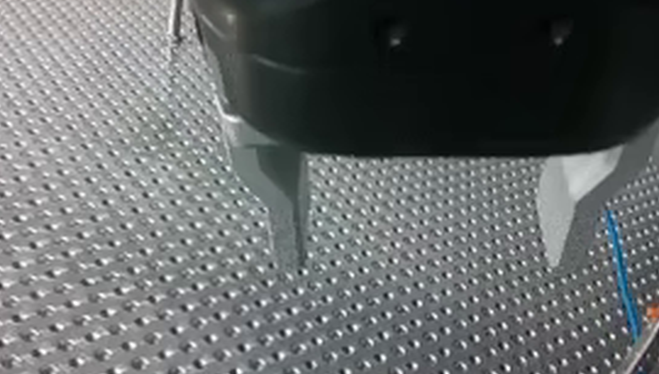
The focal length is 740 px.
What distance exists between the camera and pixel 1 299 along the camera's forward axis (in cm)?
42.2

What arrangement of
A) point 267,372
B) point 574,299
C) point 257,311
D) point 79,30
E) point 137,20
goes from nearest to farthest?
point 267,372 < point 257,311 < point 574,299 < point 79,30 < point 137,20

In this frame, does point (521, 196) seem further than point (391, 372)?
Yes

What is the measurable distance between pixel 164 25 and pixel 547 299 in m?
0.48

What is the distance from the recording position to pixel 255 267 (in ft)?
1.61

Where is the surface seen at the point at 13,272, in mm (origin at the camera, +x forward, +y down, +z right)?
(441, 50, -183)

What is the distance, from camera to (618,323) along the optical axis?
523mm

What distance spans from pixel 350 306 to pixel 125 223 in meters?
0.16

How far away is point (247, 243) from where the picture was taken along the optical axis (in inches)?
20.14

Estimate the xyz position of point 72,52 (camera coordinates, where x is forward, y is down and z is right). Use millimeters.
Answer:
(687, -120, -230)

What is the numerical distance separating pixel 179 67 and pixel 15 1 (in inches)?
7.06

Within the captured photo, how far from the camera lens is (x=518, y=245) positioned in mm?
582

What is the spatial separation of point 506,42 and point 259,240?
43.8 centimetres

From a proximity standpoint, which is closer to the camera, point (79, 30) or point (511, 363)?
point (511, 363)

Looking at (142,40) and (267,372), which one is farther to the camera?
(142,40)

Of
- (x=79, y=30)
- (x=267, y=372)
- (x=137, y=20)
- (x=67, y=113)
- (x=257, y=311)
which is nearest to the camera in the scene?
(x=267, y=372)

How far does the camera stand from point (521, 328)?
49.5 cm

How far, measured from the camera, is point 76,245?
1.552 feet

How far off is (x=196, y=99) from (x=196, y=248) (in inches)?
8.33

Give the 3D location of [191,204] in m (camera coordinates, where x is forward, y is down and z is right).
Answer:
(0.535, 0.012, -0.098)

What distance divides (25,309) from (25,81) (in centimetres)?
26.9

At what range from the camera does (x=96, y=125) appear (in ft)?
1.95

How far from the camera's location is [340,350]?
443mm
